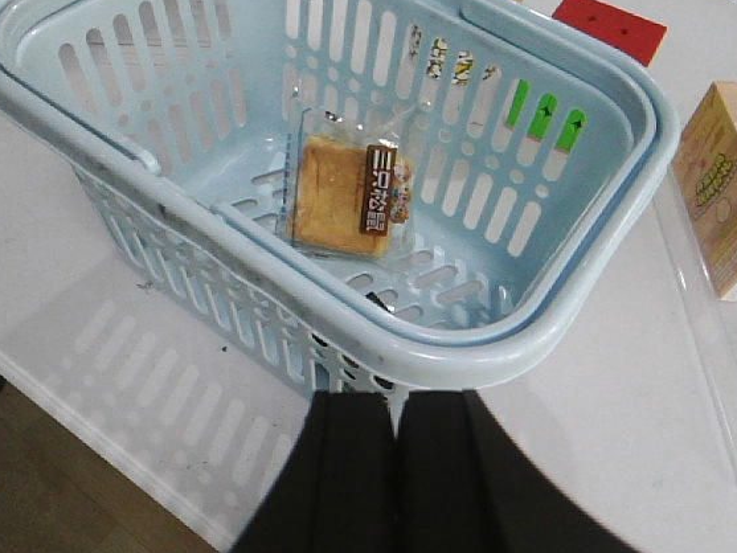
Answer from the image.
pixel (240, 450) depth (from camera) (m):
0.399
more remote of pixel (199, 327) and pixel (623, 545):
pixel (199, 327)
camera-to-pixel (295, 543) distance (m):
0.077
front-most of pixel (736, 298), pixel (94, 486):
pixel (736, 298)
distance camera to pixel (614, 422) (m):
0.430
